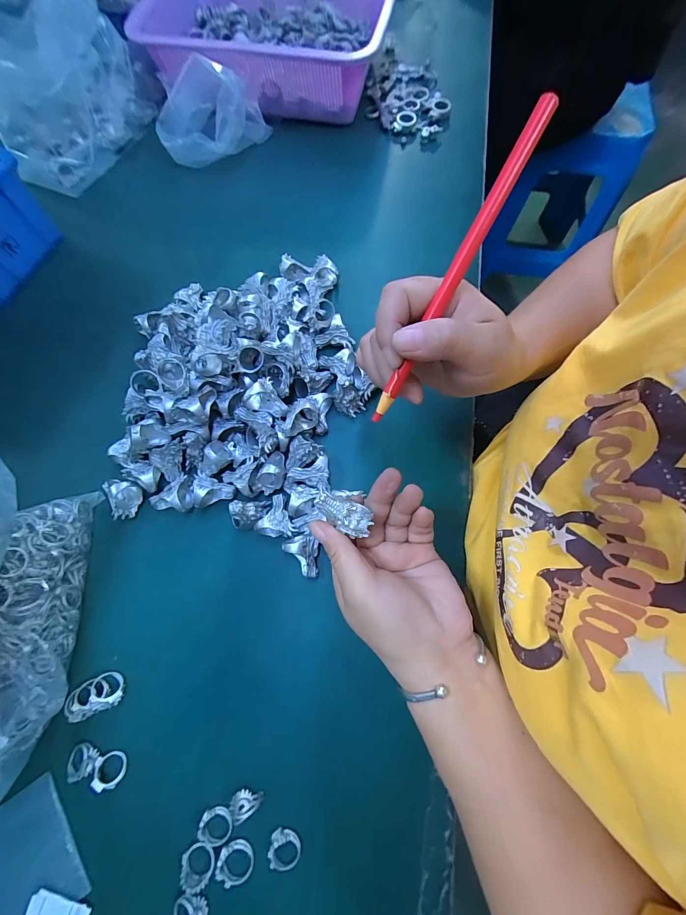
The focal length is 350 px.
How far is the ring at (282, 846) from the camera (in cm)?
23.6
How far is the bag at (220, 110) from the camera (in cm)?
39.8
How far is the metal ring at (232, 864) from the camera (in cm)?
23.4
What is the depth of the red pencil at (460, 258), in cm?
18.5
